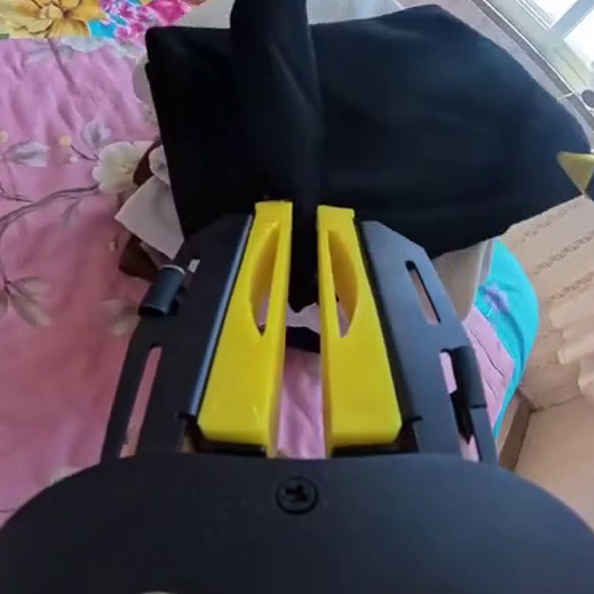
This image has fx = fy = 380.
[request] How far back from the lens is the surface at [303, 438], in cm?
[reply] 42.8 cm.
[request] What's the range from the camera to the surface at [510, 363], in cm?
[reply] 68.9 cm.
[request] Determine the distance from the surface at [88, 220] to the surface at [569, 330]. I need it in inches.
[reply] 70.6 in.
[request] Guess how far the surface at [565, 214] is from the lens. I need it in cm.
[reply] 126.2 cm.
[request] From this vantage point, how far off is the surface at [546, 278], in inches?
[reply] 57.1 in.
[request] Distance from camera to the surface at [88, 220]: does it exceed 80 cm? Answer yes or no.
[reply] No.
